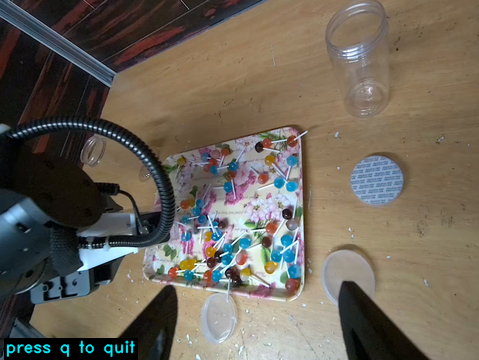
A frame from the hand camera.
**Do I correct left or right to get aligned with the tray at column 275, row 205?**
Going by the photo, right.

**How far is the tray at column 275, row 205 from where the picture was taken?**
Its depth is about 12.3 in.

